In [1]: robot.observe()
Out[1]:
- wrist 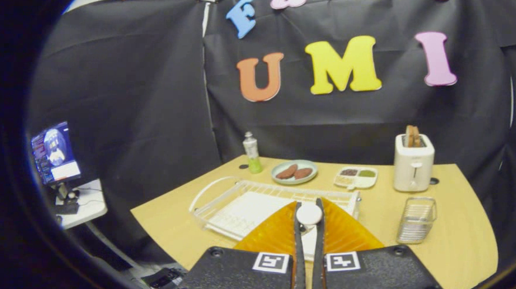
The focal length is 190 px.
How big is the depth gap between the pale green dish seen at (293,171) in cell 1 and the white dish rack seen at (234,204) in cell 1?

182 mm

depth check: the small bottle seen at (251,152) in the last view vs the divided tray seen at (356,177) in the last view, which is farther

the small bottle

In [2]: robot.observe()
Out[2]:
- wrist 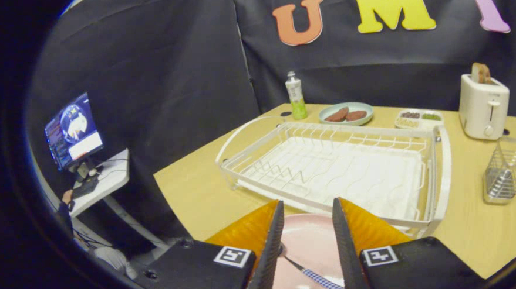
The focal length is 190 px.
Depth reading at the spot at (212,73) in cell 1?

1164 mm

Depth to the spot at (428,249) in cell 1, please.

216 mm

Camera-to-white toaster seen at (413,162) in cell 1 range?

420 mm

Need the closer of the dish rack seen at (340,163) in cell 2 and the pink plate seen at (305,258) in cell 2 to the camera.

the pink plate

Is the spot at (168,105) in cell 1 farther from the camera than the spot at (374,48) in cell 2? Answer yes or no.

yes

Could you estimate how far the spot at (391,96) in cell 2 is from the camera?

638 mm

